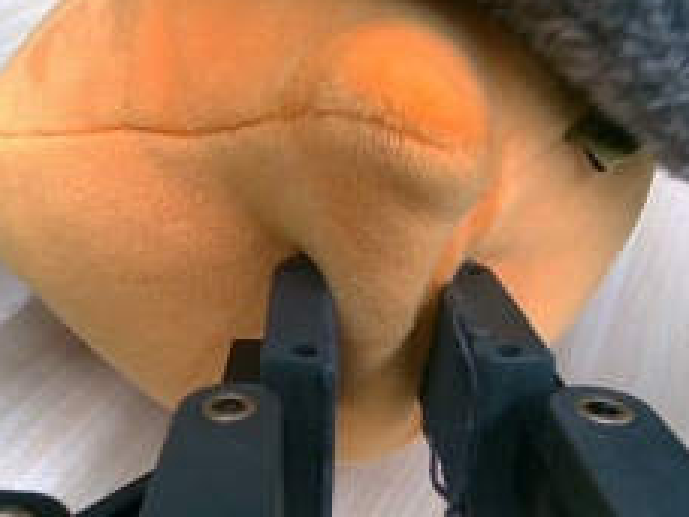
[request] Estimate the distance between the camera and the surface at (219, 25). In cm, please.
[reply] 10.9 centimetres.
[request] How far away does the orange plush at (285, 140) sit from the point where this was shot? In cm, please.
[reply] 8.7 centimetres.
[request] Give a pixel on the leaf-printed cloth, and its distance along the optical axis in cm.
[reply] Not in this picture.
